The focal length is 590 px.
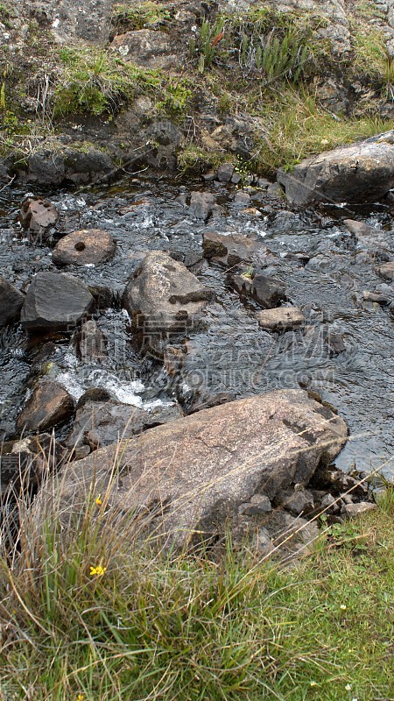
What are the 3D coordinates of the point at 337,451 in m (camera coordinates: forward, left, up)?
(4.26, -1.01, -0.73)

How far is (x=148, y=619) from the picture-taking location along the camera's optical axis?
2.44 m

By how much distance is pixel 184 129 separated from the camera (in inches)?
352

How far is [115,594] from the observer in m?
2.43

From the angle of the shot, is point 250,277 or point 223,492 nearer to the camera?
point 223,492

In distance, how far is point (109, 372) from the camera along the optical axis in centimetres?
527

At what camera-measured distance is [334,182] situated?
7984 mm

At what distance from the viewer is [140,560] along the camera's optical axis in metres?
2.62

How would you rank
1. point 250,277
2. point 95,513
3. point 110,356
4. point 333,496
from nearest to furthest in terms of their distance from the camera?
1. point 95,513
2. point 333,496
3. point 110,356
4. point 250,277

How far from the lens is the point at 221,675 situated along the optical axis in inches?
92.7

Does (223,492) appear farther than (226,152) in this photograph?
No

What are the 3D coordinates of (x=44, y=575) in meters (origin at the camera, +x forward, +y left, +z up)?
(2.44, 0.63, -0.92)

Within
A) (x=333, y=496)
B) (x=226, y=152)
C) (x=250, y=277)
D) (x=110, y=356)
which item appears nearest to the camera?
(x=333, y=496)

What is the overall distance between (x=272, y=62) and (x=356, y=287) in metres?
5.05

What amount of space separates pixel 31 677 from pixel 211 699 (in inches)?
27.8

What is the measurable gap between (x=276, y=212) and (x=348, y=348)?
301cm

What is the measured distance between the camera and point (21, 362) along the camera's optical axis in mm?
5293

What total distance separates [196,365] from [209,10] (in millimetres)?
7278

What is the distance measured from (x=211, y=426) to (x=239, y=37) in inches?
319

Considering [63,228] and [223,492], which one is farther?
[63,228]

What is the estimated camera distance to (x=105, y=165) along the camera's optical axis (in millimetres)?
8359

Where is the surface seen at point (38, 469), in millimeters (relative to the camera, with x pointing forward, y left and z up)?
(3814, 1023, -763)

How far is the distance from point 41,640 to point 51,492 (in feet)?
2.16
